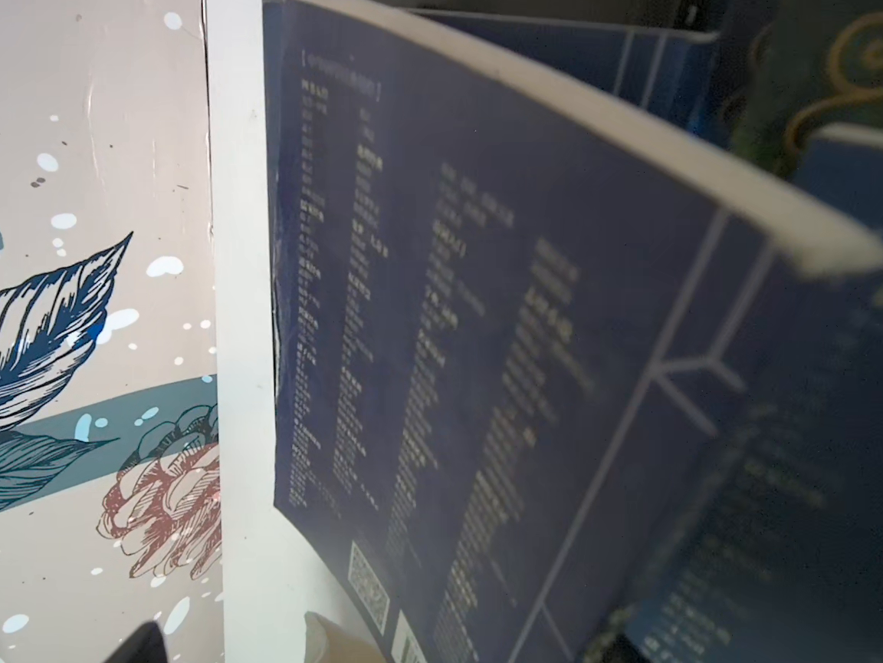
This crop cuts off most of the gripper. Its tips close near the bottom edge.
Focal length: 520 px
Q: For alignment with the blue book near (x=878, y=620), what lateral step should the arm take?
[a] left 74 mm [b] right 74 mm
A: b
